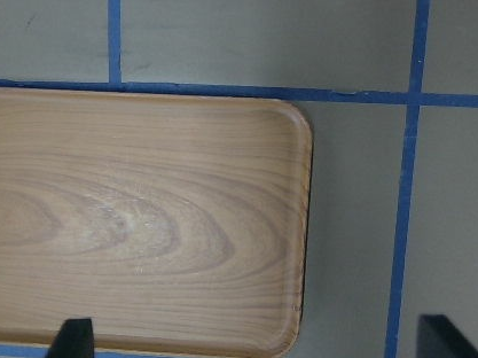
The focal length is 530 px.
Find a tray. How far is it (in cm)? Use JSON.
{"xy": [145, 215], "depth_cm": 45.5}
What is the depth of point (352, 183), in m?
0.443
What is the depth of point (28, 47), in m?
0.443
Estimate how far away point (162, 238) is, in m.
0.457
